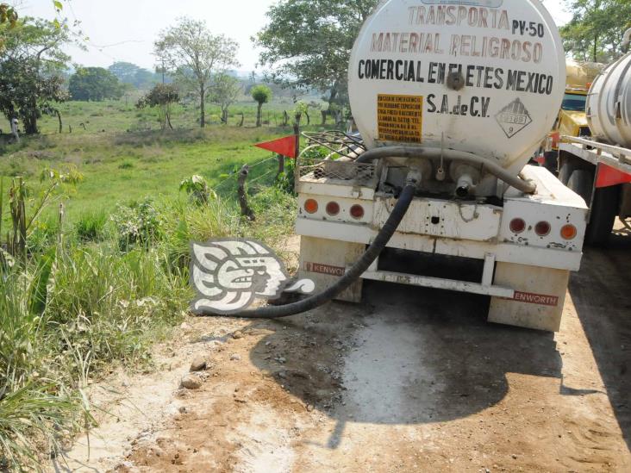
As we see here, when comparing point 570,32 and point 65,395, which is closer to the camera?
point 65,395

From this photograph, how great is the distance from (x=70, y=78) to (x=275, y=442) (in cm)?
8314

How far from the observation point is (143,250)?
506cm

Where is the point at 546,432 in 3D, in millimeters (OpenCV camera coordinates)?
(1288, 1097, 3318)

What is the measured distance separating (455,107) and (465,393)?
78.4 inches

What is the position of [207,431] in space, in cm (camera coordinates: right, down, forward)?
(-56, 100, 305)

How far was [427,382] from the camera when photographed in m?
3.84

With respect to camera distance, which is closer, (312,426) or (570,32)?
(312,426)

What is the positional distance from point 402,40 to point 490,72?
665mm

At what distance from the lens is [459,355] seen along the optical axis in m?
4.24

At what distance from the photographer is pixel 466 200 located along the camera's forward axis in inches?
178

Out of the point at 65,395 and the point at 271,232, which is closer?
the point at 65,395

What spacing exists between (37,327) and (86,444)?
0.85m

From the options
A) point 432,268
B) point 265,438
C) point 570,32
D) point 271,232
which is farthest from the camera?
point 570,32

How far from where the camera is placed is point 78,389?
3107 mm

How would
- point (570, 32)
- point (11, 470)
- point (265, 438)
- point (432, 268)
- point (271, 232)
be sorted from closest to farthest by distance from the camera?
1. point (11, 470)
2. point (265, 438)
3. point (432, 268)
4. point (271, 232)
5. point (570, 32)

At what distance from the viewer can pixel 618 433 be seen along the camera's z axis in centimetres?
336

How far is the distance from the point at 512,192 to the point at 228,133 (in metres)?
29.0

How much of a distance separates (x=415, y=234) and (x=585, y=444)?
186 centimetres

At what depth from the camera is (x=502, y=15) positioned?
4.16 meters

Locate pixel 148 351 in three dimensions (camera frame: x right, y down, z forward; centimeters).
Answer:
(-108, 75, 387)

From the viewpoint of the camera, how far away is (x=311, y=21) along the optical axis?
2305cm

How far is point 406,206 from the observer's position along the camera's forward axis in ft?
13.7
